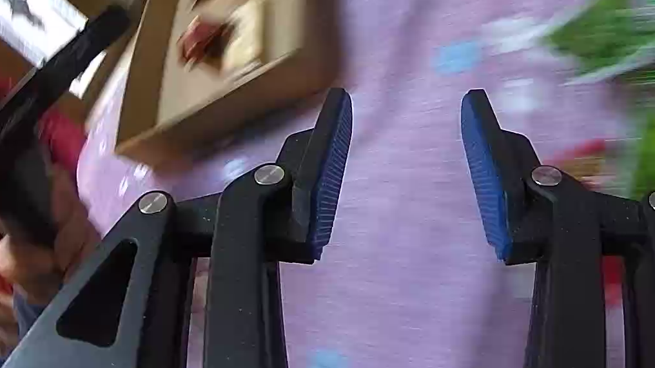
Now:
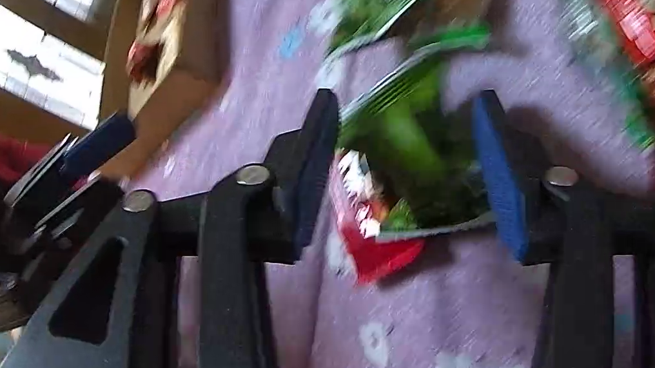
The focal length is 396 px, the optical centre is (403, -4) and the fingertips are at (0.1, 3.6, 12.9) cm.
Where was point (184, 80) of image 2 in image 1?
[291, 75]
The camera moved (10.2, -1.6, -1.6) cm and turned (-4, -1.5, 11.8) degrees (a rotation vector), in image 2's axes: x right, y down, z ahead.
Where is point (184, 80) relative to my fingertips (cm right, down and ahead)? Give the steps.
Same point in image 1: (291, 75)
Lens distortion: too large to triangulate
Depth by eye ≈ 24.1 cm
Right of the camera ≈ -15.2 cm
Down from the camera ≈ 5.9 cm
From the fingertips = (right, down, depth) - fingertips = (-15.2, 5.9, 24.1) - (0.1, 3.6, 12.9) = (-15.3, 2.3, 11.2) cm
Between the fingers? no
